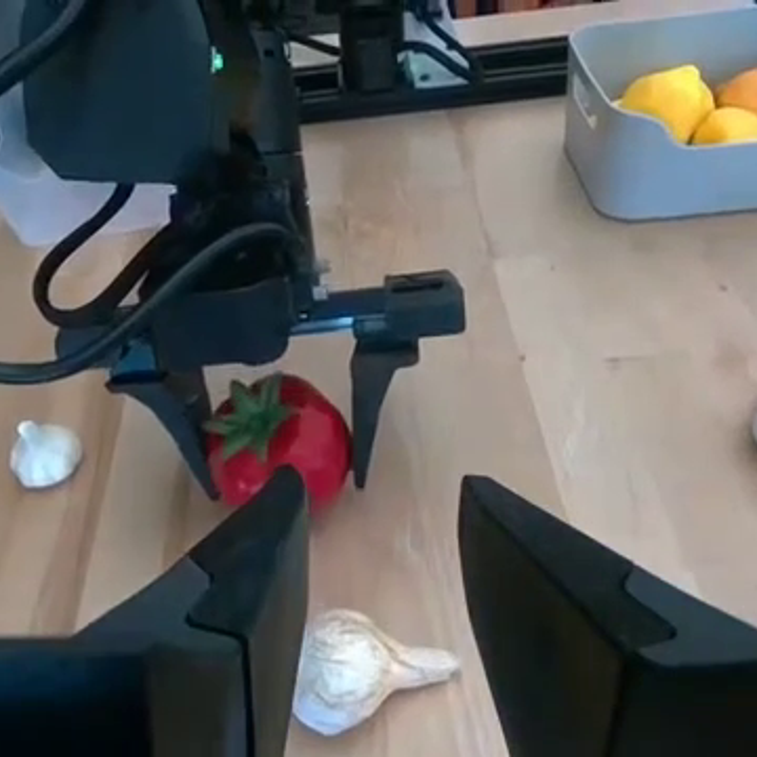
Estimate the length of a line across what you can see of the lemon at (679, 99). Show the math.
Actual size ~ 5.3 cm
Edge pixels: (642, 78), (706, 114)
Size in pixels = sqrt((706 - 642)**2 + (114 - 78)**2) = 73 px
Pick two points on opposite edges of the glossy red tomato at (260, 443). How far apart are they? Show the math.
Actual size ~ 6.7 cm
Edge pixels: (209, 443), (350, 443)
Size in pixels = 350 - 209 = 141 px
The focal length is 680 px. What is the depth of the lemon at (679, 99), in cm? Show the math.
Depth = focal length * actual size / size in pixels = 680 * 5.3 / 73 = 49.4 cm
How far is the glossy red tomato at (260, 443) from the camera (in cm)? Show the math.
Depth = focal length * actual size / size in pixels = 680 * 6.7 / 141 = 32.3 cm
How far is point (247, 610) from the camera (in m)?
0.063
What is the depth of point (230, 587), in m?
0.067
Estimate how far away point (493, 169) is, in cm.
52.9
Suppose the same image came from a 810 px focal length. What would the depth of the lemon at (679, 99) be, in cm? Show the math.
Depth = focal length * actual size / size in pixels = 810 * 5.3 / 73 = 58.8 cm
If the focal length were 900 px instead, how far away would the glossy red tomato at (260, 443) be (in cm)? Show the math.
Depth = focal length * actual size / size in pixels = 900 * 6.7 / 141 = 42.8 cm
